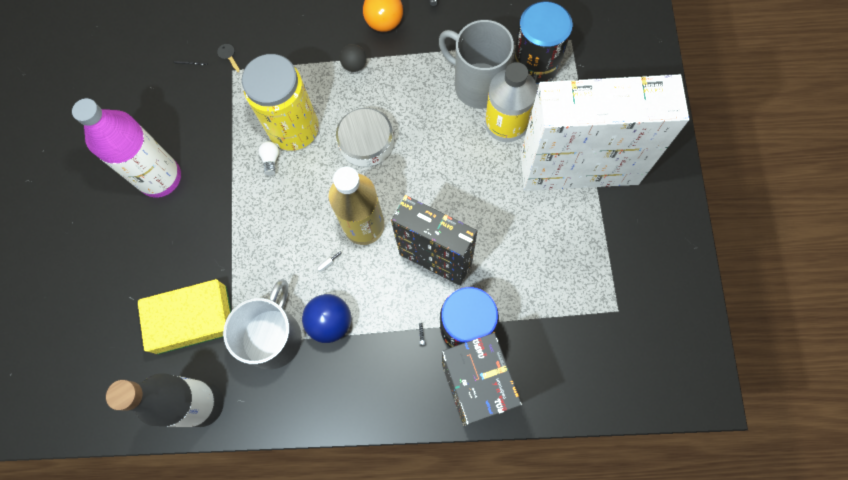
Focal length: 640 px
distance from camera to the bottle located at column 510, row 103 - 87.5 cm
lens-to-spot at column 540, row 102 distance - 77.6 cm
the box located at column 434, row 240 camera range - 76.8 cm
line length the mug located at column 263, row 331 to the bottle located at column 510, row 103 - 46.7 cm
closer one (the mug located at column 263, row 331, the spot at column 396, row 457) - the mug located at column 263, row 331
